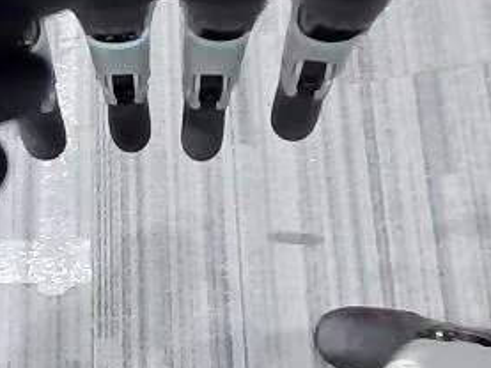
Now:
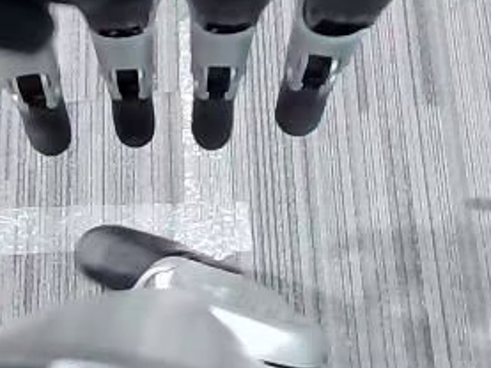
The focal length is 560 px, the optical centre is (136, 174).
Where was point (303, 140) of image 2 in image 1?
[138, 178]
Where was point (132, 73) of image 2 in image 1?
on the gripper
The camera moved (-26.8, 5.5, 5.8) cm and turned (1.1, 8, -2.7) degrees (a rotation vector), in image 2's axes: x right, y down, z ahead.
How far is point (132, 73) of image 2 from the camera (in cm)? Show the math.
In image 1: it moves with the camera, so can't triangulate
Estimated depth ≈ 13.4 cm
